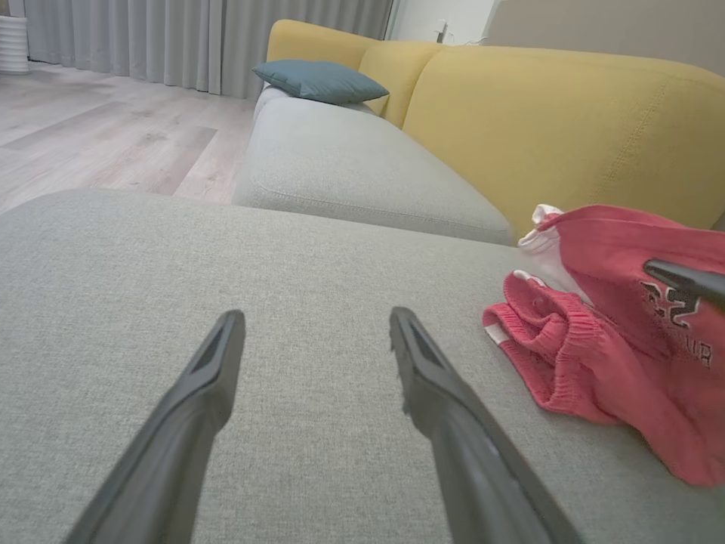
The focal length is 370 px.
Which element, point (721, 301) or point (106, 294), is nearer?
point (721, 301)

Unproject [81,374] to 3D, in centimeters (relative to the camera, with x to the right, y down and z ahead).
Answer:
(-16.2, 5.9, 19.0)

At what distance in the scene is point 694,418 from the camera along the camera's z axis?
0.24 meters

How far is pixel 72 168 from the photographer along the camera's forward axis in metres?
1.24

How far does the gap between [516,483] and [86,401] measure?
8.42 inches

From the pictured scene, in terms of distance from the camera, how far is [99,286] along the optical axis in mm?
254

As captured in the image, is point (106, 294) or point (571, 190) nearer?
point (106, 294)

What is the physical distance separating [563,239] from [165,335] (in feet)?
0.92

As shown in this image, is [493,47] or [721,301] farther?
[493,47]

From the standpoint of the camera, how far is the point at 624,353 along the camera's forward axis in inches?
9.58

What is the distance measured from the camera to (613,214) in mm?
252

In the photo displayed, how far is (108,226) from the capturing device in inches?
13.15

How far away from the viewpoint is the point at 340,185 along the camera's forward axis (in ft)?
2.25

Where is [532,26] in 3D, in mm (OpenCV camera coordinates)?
(620, -901, 1441)

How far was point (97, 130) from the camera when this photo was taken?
5.476 ft

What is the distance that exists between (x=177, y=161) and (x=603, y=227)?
1.71 m

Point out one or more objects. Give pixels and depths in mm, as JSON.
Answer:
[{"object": "garment", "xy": [618, 356], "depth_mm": 242}, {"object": "blue pillow", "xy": [319, 78], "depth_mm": 1603}]

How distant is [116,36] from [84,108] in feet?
4.93
